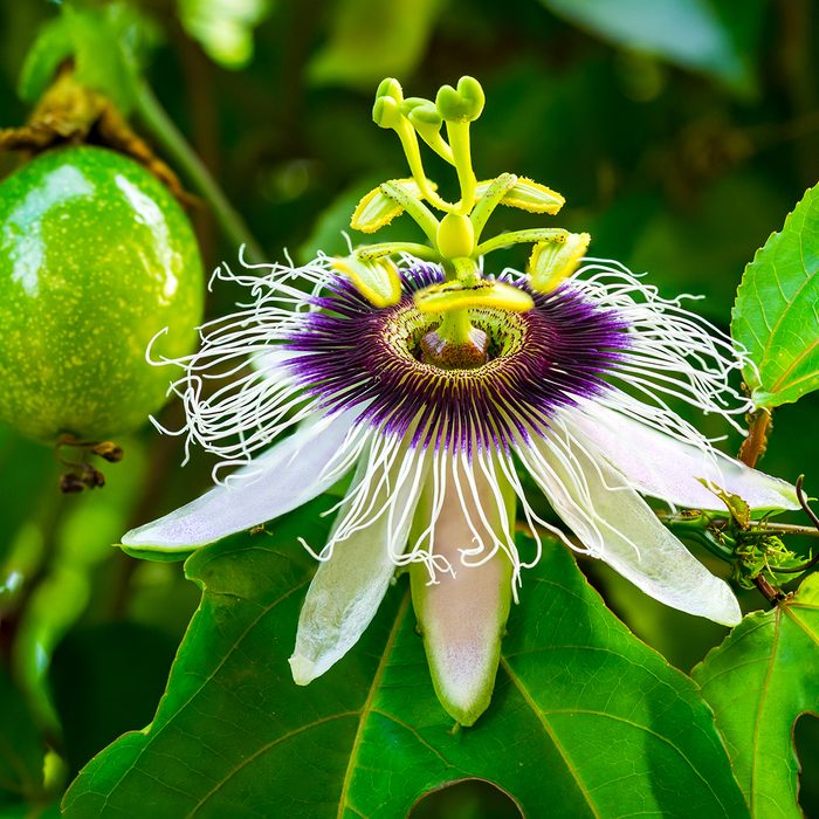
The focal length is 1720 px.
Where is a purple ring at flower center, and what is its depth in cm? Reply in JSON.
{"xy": [455, 398], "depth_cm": 19.7}
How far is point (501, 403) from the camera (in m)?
0.196
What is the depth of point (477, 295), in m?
0.182
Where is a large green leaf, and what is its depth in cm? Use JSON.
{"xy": [397, 722], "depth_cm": 18.0}
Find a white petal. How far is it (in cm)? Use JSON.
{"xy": [465, 605], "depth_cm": 18.0}
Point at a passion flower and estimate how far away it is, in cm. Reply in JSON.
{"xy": [460, 415], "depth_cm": 19.4}
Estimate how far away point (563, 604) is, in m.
0.183
